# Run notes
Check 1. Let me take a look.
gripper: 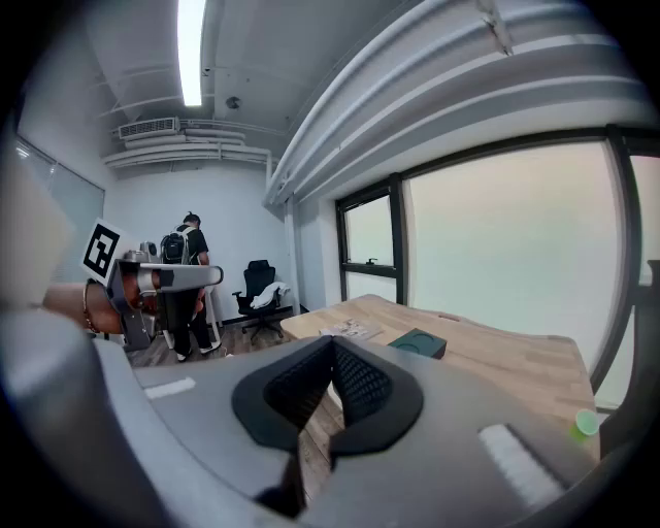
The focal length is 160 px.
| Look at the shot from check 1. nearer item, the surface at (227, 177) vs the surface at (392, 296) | surface at (392, 296) |
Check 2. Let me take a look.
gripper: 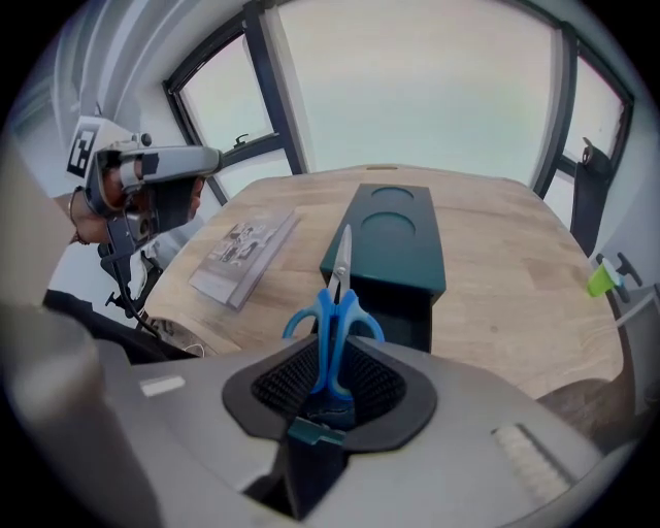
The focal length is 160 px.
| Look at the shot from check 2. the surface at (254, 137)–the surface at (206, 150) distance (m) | 1.18 |
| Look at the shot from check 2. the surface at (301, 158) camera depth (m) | 0.89 |
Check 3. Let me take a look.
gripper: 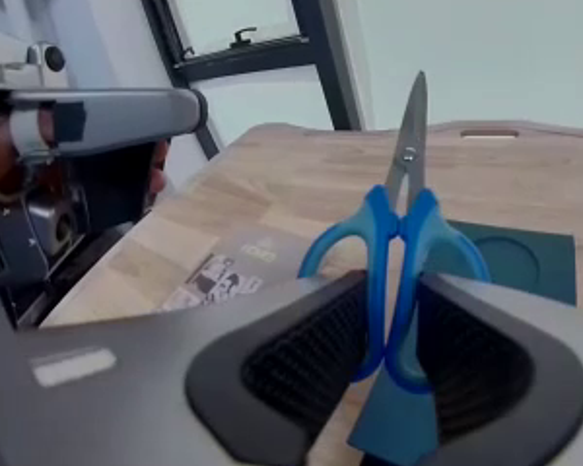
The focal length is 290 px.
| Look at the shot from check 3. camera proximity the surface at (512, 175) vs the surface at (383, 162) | surface at (512, 175) |
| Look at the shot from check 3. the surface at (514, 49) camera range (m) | 0.55 |
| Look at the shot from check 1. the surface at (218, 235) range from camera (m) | 2.12 |
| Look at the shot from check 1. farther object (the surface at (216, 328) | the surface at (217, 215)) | surface at (217, 215) |
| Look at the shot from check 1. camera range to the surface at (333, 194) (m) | 1.78 |
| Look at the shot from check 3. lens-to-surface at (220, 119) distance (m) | 1.51 |
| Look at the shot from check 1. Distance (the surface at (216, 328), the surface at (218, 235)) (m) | 1.41 |
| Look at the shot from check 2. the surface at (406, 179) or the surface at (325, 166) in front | surface at (406, 179) |
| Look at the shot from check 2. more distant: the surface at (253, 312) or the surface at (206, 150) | surface at (253, 312) |
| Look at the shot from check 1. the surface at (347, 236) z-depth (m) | 2.05 |
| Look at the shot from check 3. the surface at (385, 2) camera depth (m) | 0.67 |
